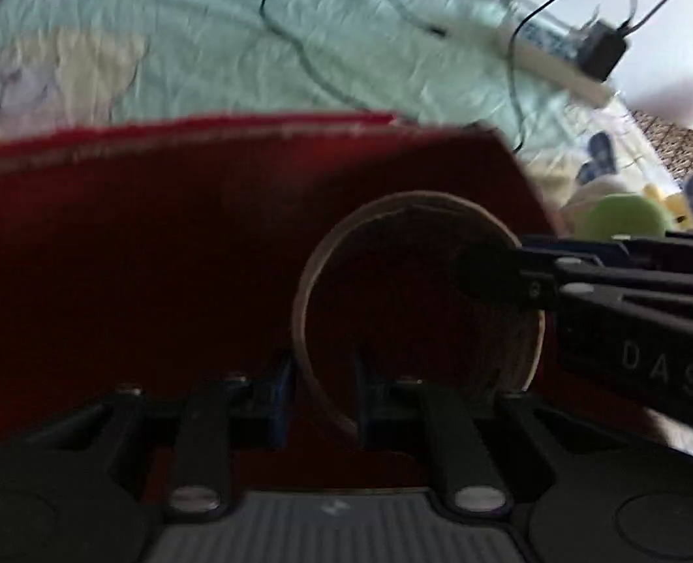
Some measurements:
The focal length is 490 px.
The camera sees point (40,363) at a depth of twenty-one centimetres.
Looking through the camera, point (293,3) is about forty-nine centimetres away.
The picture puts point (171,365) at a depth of twenty-four centimetres.
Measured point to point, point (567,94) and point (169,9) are fifty centimetres apart.
